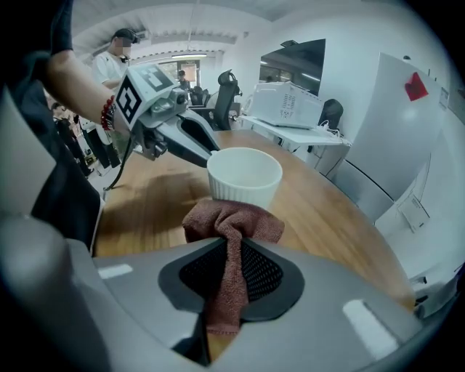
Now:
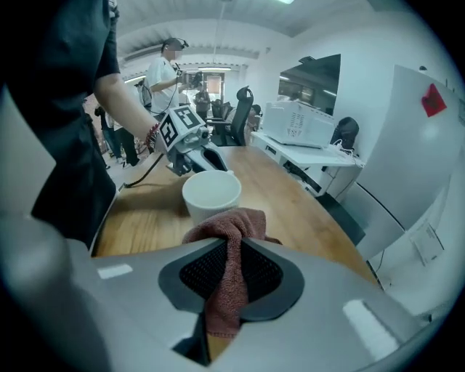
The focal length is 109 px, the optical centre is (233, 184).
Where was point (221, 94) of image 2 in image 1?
[198, 82]
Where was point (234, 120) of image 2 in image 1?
[217, 105]
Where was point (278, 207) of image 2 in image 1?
[295, 184]
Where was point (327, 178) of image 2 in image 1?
[313, 158]
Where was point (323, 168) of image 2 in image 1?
[309, 148]
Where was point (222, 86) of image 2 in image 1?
[198, 73]
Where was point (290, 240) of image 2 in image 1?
[316, 213]
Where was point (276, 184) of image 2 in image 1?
[284, 163]
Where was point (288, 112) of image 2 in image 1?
[280, 93]
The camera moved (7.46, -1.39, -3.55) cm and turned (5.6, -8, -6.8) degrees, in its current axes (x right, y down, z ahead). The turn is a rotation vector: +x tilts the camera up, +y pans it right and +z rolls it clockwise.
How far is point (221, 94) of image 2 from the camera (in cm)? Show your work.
In image 1: (198, 82)
Lens distortion: too large to triangulate
Estimated depth ≈ 421.9 cm
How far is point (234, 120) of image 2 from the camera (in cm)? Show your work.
In image 1: (217, 105)
Lens distortion: too large to triangulate
Estimated depth ≈ 144.0 cm
